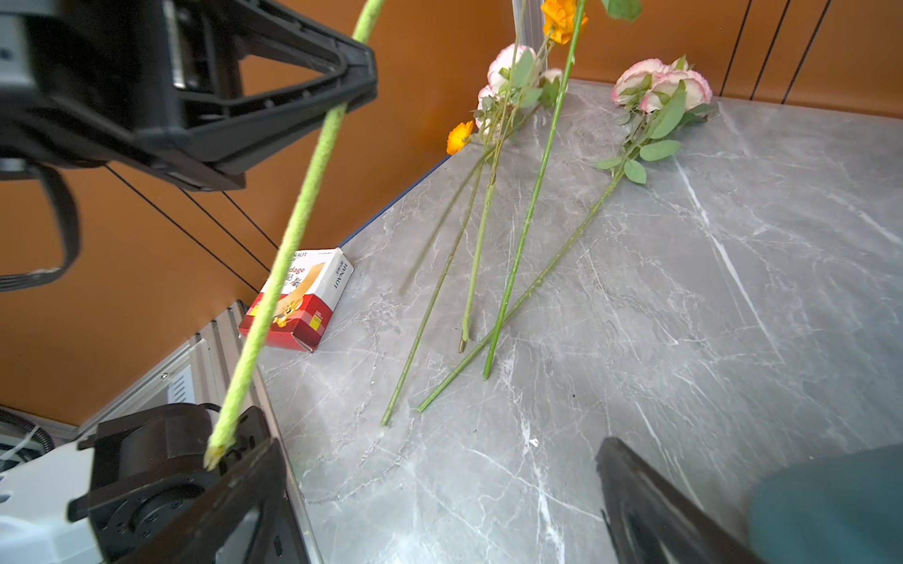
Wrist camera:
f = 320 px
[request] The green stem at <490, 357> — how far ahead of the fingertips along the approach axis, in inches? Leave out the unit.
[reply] 7.7
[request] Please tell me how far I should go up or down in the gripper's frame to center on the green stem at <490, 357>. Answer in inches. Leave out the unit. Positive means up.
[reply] -5.3
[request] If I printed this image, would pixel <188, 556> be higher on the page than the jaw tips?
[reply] no
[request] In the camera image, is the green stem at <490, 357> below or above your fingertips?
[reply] above
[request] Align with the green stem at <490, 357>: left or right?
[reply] right
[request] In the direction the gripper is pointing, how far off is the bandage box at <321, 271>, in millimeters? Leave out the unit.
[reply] 336
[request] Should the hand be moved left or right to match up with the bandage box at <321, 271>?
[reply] left
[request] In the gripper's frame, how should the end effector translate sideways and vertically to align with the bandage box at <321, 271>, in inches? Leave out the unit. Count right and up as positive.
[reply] -6.3, -4.3
